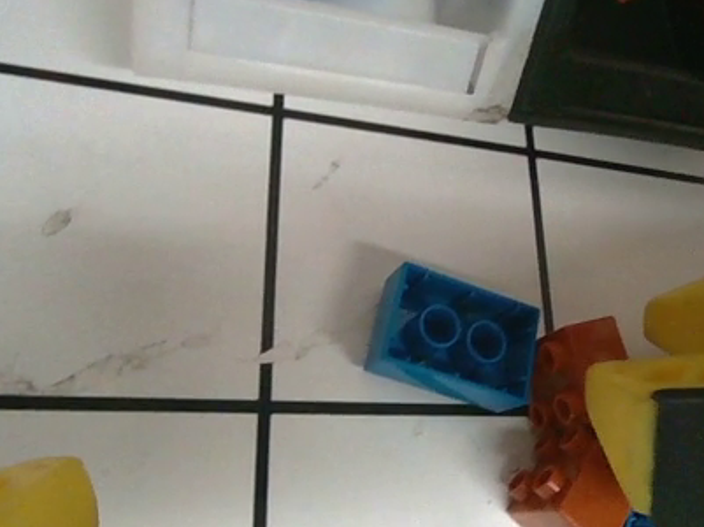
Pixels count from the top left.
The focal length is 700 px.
Prompt: Which of the orange brick at <578, 438> or the blue brick at <452, 336> could be slid left, as the camera sees it, without getting any closer to the other?
Response: the blue brick

Prompt: If the wrist camera were remounted upside down, on which side of the orange brick at <578, 438> would the gripper show up in its photos, left or right?
Response: right

